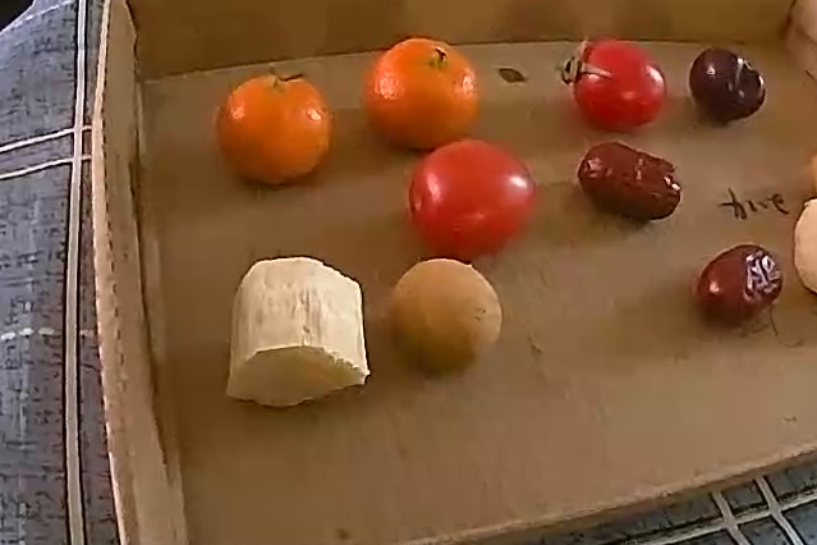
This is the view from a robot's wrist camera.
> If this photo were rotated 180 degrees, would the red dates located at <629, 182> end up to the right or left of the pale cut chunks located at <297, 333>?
left
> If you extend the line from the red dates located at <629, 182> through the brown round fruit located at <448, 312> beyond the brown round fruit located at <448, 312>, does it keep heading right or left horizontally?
left
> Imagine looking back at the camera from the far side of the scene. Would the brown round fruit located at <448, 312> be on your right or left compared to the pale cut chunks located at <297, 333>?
left
